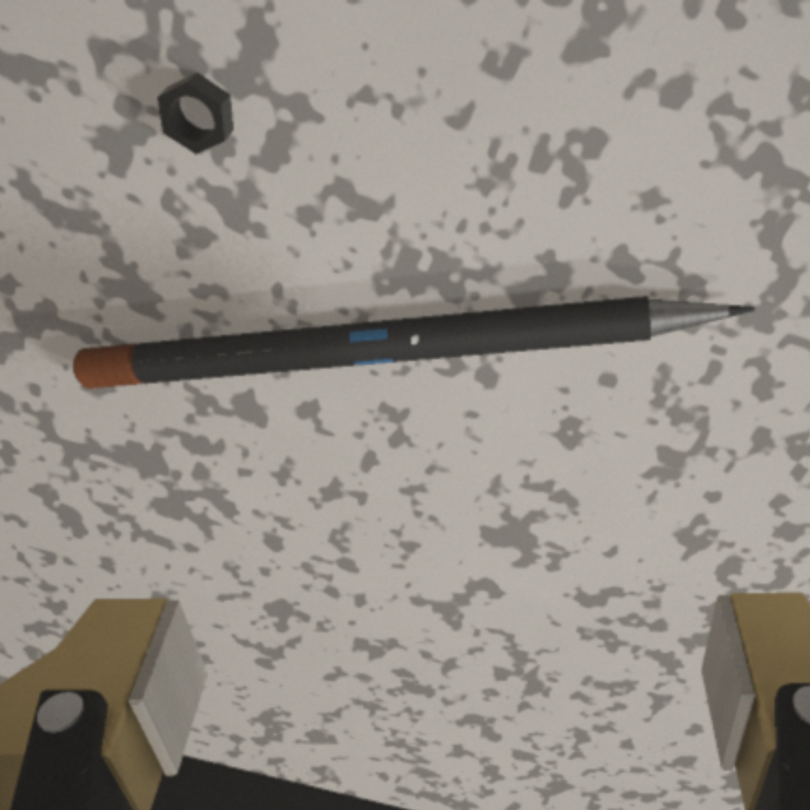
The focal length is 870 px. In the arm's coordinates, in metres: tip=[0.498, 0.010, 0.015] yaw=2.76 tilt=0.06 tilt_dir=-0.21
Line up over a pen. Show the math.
Pen: at (393, 341)
Spot straight below the gripper: (487, 351)
Offset right in the image ≈ -0.017 m
Offset up in the image ≈ 0.006 m
Image right, in the arm's axes = (cos(yaw), sin(yaw)) = (cos(2.76), sin(2.76)) = (-0.928, 0.372)
Image up, in the arm's axes = (-sin(yaw), cos(yaw)) = (-0.372, -0.928)
Move = offset right × image right + offset up × image up = -0.017 × (-0.928, 0.372) + 0.006 × (-0.372, -0.928) = (0.014, -0.012) m
New position = tip + move = (0.498, 0.010) + (0.014, -0.012) = (0.512, -0.002) m
Distance to move = √(0.014² + (-0.012)²) = 0.018 m
Lined up to begin with (within 0.02 m)? 0.018 < 0.02, so yes
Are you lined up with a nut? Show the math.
Nut: at (182, 126)
Spot straight below the gripper: (487, 351)
Offset right in the image ≈ -0.046 m
Offset up in the image ≈ 0.043 m
Image right, in the arm's axes = (cos(yaw), sin(yaw)) = (cos(2.76), sin(2.76)) = (-0.928, 0.372)
Image up, in the arm's axes = (-sin(yaw), cos(yaw)) = (-0.372, -0.928)
Move = offset right × image right + offset up × image up = -0.046 × (-0.928, 0.372) + 0.043 × (-0.372, -0.928) = (0.027, -0.057) m
New position = tip + move = (0.498, 0.010) + (0.027, -0.057) = (0.525, -0.047) m
Distance to move = √(0.027² + (-0.057)²) = 0.063 m
Lined up (within 0.02 m)? 0.063 ≥ 0.02, so no
